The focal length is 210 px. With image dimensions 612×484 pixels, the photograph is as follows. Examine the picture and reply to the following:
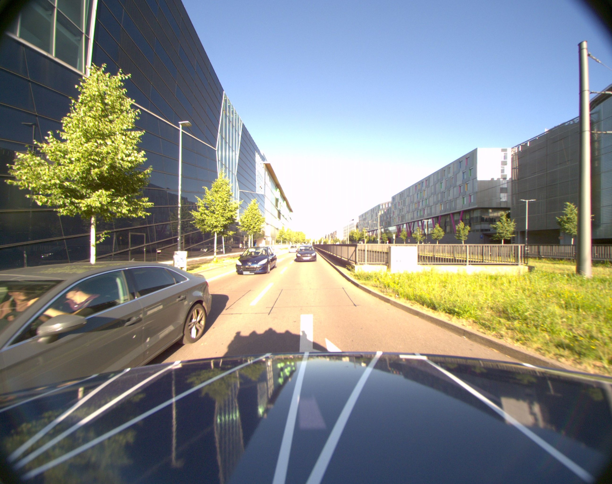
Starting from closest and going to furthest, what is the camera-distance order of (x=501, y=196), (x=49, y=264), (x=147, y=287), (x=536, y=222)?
1. (x=147, y=287)
2. (x=49, y=264)
3. (x=536, y=222)
4. (x=501, y=196)

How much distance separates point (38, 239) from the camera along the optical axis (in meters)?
9.38

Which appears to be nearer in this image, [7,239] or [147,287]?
[147,287]

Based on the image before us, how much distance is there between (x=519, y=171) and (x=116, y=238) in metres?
68.2

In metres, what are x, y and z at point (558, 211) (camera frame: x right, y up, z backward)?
(45.97, 6.07, -39.38)

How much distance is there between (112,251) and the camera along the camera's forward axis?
1291 centimetres

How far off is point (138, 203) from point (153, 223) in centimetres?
941

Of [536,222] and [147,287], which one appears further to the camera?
[536,222]

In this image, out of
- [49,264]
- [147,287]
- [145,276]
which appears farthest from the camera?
[49,264]

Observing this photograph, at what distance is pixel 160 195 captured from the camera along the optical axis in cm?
1698

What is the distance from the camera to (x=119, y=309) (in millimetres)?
2334

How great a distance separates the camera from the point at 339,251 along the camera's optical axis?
16.3 meters

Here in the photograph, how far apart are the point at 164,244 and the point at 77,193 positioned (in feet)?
38.1

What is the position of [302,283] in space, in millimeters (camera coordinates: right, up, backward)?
(-205, -1654, -9165)

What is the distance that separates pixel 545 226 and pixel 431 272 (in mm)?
51757

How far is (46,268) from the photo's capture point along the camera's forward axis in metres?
9.68

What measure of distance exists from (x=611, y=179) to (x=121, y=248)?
6062 centimetres

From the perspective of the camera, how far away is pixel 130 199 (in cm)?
816

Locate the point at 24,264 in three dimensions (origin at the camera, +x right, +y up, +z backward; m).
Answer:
(-11.72, -0.83, -8.91)

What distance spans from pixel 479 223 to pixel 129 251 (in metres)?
76.9

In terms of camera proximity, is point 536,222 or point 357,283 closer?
point 357,283

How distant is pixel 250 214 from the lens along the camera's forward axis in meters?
27.2

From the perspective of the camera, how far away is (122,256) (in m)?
13.6
